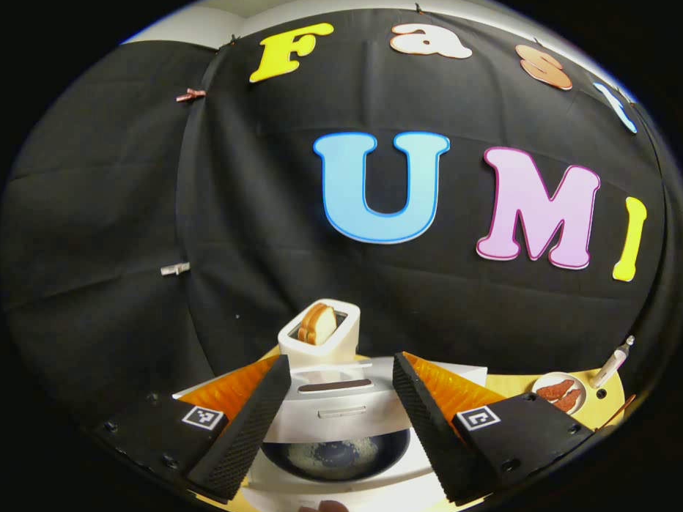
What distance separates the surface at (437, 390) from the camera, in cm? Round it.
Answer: 9 centimetres
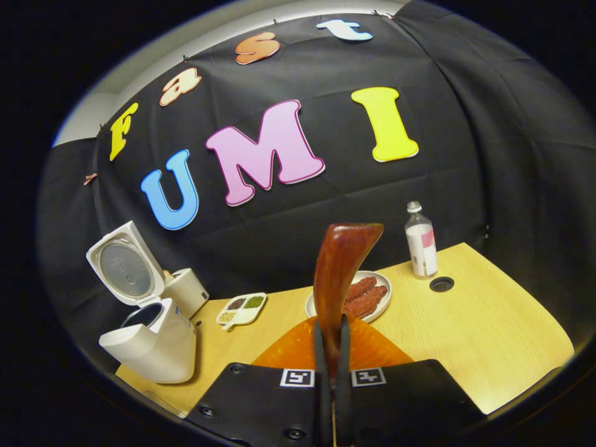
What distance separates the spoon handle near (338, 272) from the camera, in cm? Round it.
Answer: 10 centimetres
